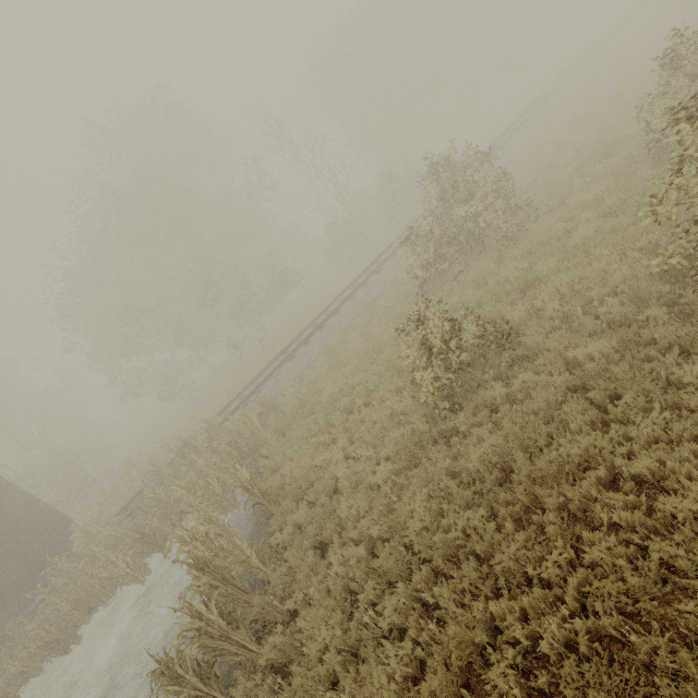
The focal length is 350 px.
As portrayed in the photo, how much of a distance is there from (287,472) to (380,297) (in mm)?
9063

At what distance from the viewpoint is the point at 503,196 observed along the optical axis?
11.1 m

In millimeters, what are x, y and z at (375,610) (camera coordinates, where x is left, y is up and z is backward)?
(-423, -4134, -5523)

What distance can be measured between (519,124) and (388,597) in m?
24.3

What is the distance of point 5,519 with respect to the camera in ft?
45.3

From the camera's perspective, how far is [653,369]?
516cm

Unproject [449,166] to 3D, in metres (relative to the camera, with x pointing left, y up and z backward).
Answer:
(-3.81, 6.91, -13.20)

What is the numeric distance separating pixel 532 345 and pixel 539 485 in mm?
3003

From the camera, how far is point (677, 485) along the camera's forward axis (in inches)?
157

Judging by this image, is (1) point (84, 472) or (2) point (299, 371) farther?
(1) point (84, 472)

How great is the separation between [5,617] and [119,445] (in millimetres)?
24358

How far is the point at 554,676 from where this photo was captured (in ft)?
12.1

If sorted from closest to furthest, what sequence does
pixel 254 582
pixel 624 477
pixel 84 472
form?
pixel 624 477 → pixel 254 582 → pixel 84 472

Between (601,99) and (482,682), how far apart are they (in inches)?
839

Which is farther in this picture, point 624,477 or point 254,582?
point 254,582

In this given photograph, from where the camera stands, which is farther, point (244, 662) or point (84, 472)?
point (84, 472)

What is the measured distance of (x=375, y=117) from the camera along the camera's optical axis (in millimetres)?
27344

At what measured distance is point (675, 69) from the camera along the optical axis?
7.79m

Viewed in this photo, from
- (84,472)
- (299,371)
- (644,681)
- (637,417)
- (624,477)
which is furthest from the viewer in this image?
(84,472)

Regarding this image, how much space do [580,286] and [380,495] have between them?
6012 millimetres

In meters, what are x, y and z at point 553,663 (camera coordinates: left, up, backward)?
(-2.21, -3.40, -3.77)

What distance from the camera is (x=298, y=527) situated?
325 inches

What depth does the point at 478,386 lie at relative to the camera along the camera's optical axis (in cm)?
730
